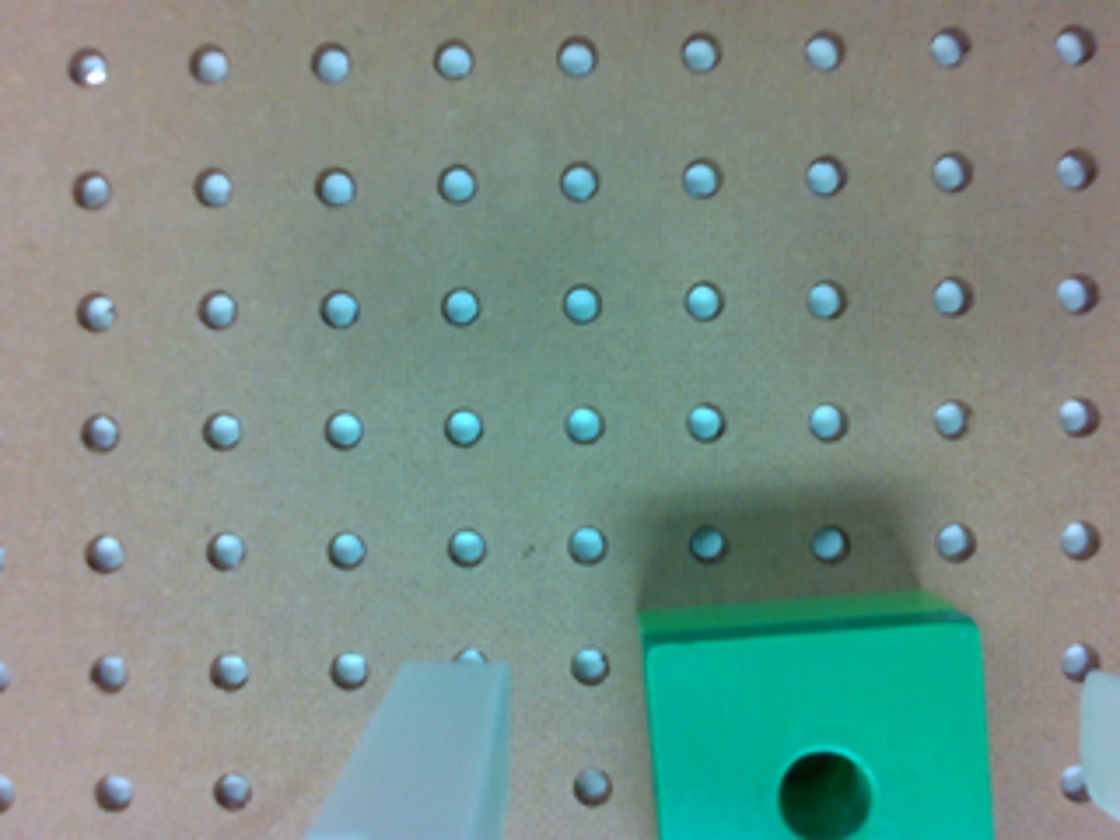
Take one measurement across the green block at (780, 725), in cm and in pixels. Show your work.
Real span ≈ 5.9 cm
Endpoints: (652, 734), (984, 713)
Apparent span = √((984 − 652)² + (734 − 713)²) = 333 px
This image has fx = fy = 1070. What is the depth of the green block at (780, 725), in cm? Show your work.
Distance from the camera = focal length × real span ÷ apparent span = 1070 × 5.9 ÷ 333 = 19.0 cm
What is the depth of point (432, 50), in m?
0.22
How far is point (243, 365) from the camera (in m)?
0.23
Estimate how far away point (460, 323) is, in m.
0.23
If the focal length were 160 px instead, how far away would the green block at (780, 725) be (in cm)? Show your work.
Distance from the camera = focal length × real span ÷ apparent span = 160 × 5.9 ÷ 333 = 2.8 cm
